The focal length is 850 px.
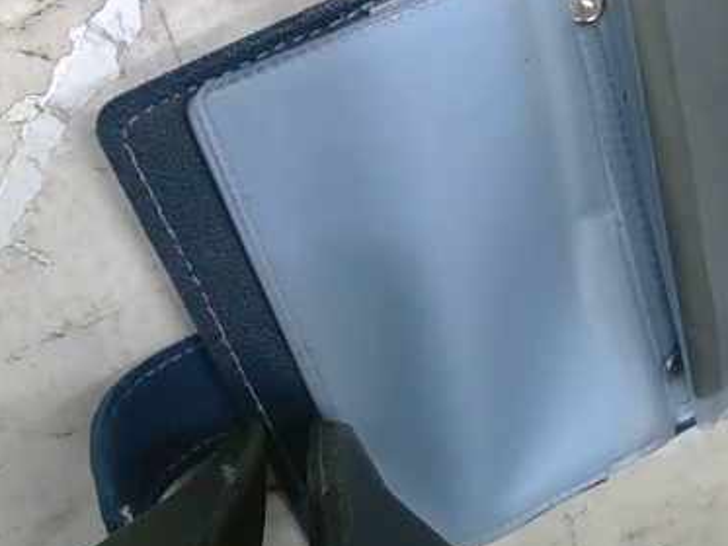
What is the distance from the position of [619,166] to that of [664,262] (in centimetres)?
2.0

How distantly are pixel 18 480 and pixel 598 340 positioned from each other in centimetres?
10.6

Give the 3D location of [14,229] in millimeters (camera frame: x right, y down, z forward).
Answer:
(-56, -7, 133)

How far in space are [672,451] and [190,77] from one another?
12.1cm

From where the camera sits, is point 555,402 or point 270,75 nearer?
point 270,75

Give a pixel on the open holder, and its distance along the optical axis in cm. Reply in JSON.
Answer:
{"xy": [432, 246], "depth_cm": 14.3}

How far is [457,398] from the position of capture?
0.494 feet

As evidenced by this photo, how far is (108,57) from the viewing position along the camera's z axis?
0.13 metres

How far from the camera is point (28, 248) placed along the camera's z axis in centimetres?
13.4

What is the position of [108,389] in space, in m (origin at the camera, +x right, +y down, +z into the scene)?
(-0.044, 0.020, 0.142)

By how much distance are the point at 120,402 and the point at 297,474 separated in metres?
0.03

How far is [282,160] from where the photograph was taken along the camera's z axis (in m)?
0.13

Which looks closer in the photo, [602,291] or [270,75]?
[270,75]

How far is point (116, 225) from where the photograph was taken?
0.450ft

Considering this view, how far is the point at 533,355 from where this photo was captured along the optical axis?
6.01 inches

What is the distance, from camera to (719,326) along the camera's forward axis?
15.9 cm

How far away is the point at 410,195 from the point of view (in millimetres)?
140
